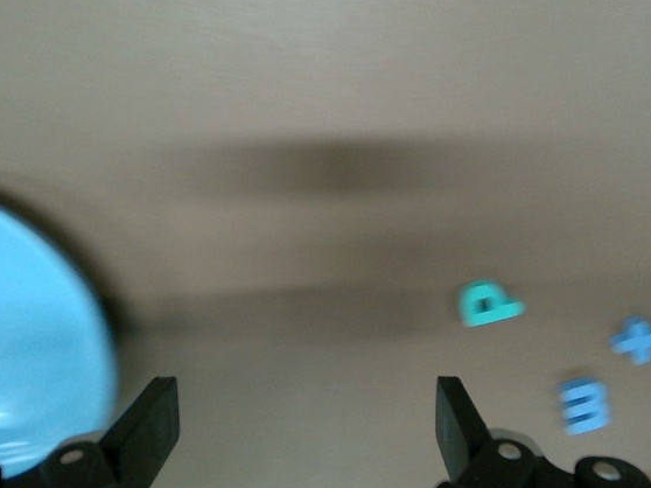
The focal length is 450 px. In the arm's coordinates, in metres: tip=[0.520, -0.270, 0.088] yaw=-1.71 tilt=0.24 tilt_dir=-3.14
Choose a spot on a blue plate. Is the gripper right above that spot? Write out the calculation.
Blue plate: at (37, 385)
Going straight down, the gripper lands at: (311, 272)
Error right in the picture: about -0.162 m
Error up in the picture: about -0.062 m
Picture right, in the arm's axes = (cos(yaw), sin(yaw)) = (cos(-1.71), sin(-1.71)) = (-0.139, -0.990)
Picture up, in the arm's axes = (-sin(yaw), cos(yaw)) = (0.990, -0.139)
Move = error right * picture right + error up * picture up = -0.162 * (-0.139, -0.990) + (-0.062) * (0.990, -0.139) = (-0.039, 0.169) m
New position = tip + move = (0.520, -0.270) + (-0.039, 0.169) = (0.481, -0.101) m
Length of the move = sqrt((-0.039)^2 + 0.169^2) = 0.173 m
Lined up (within 0.02 m)? 0.173 >= 0.02, so no
